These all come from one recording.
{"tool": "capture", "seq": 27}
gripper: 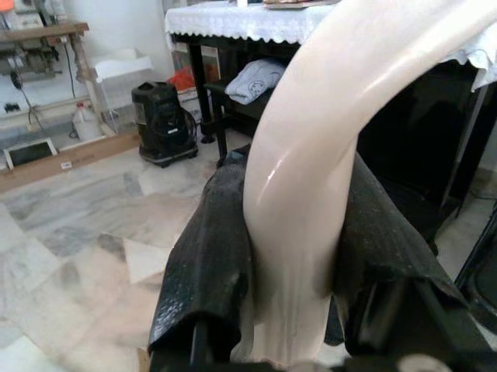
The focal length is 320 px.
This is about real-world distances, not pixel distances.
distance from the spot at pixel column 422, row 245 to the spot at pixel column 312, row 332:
3.8 cm
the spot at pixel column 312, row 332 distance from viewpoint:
8.3 cm
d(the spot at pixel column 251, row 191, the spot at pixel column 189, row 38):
154.5 cm
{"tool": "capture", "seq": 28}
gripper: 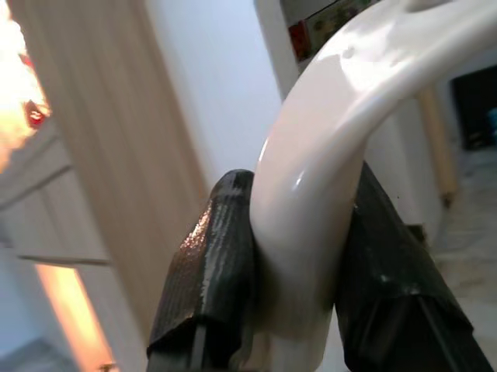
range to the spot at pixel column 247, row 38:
87.7 cm
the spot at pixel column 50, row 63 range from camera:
84.5 cm
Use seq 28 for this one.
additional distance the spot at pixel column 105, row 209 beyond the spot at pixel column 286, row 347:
78.2 cm
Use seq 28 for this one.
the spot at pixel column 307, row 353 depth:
8.2 cm
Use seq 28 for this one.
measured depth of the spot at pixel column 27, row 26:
82.9 cm
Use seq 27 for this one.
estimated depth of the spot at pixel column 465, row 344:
6.7 cm
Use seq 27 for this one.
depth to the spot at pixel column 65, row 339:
86.9 cm
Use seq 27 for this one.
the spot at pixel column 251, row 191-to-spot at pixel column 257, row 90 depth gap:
107.6 cm
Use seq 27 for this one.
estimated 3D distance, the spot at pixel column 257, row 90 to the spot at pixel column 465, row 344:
112.6 cm
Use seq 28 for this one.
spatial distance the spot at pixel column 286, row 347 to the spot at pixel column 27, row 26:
105.0 cm
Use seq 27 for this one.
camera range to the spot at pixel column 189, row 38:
144.3 cm
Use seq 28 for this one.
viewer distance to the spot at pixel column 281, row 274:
6.4 cm
